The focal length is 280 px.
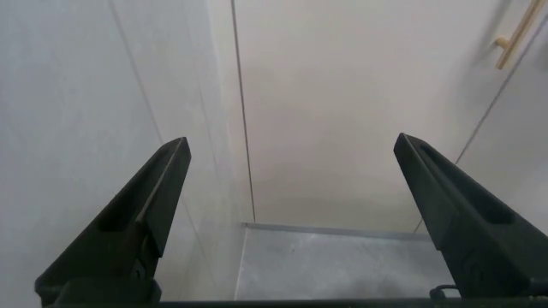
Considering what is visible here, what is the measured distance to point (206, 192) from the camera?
1.322 feet

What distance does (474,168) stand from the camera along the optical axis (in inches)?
21.67

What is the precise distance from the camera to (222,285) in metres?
0.54

